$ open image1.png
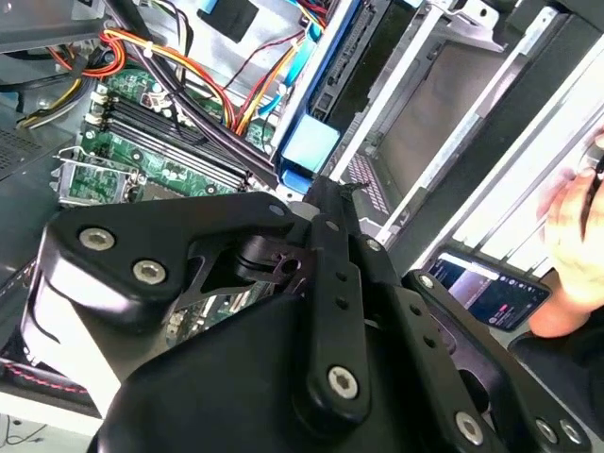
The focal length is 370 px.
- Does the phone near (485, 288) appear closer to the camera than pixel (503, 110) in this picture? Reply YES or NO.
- NO
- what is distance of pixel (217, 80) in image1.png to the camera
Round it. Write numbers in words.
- Thirty-three centimetres
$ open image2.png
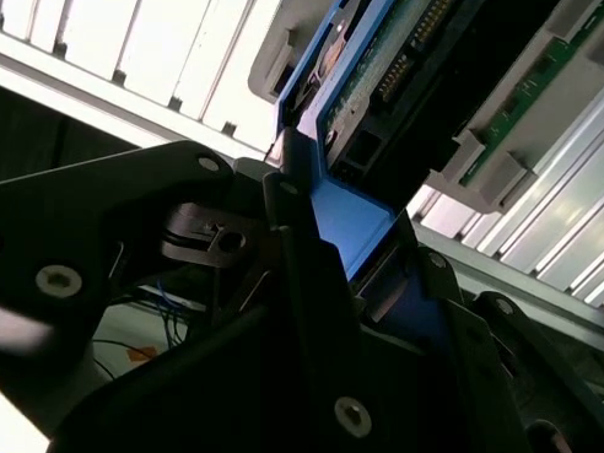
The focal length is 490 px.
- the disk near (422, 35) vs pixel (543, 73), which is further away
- Pixel (543, 73)
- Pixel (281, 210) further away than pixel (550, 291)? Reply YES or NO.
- NO
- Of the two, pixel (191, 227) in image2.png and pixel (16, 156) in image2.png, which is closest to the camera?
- Pixel (191, 227) in image2.png
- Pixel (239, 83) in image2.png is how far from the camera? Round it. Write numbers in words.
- Thirty-two centimetres
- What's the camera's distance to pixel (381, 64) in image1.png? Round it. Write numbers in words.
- Eighteen centimetres
